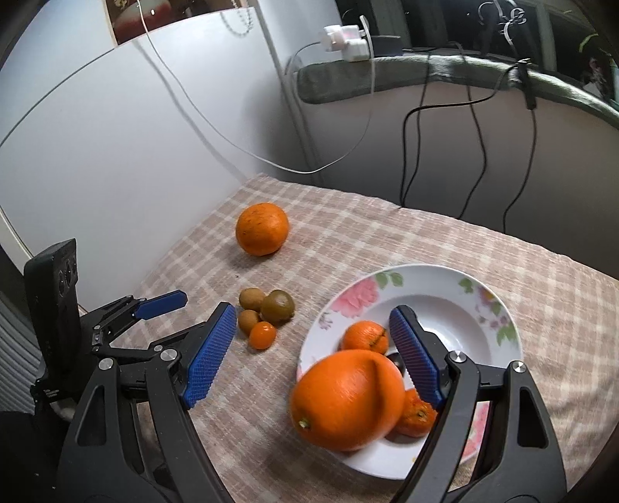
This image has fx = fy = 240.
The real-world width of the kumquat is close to 2.4 centimeters.
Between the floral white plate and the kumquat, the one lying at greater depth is the kumquat.
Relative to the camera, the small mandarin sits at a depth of 16.5 centimeters.
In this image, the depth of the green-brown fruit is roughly 22.5 centimeters.
